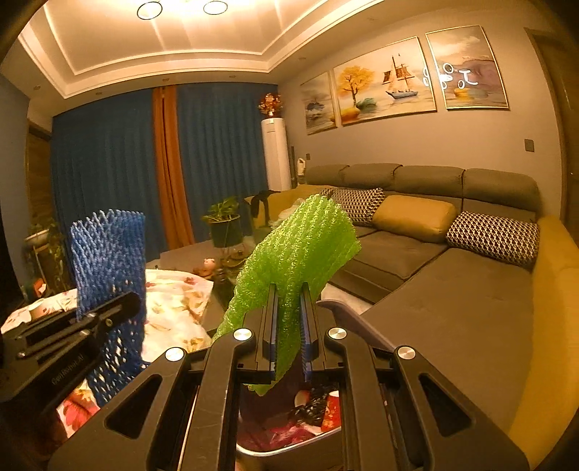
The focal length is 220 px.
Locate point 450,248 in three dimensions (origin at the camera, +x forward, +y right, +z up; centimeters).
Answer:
(117.1, 104.2, -7.2)

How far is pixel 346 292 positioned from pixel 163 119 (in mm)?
3021

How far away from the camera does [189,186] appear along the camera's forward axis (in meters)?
2.769

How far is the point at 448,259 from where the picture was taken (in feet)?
3.351

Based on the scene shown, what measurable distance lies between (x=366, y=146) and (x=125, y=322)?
2.469 meters

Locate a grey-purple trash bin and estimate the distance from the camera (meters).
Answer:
(347, 315), 0.343 meters

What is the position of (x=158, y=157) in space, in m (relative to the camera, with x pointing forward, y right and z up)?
(2.467, -1.725, 1.054)

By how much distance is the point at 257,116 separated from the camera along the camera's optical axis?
305.6 cm

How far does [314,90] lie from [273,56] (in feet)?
2.633

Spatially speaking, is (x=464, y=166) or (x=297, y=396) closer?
(x=297, y=396)

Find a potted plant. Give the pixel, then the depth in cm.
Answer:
(224, 221), 116.3 cm

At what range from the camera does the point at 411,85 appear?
1457 millimetres

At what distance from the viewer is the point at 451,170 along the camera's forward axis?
1340mm

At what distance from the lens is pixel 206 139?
108.61 inches

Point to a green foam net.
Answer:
[292,249]

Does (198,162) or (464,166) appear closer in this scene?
(464,166)

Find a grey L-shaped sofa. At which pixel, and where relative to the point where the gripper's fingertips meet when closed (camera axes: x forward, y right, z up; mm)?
[452,289], offset (624, 696, -188)

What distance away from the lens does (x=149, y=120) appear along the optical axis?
2278 millimetres

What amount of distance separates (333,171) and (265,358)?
8.389 ft

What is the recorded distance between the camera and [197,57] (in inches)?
78.62

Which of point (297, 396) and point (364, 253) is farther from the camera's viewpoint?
point (364, 253)
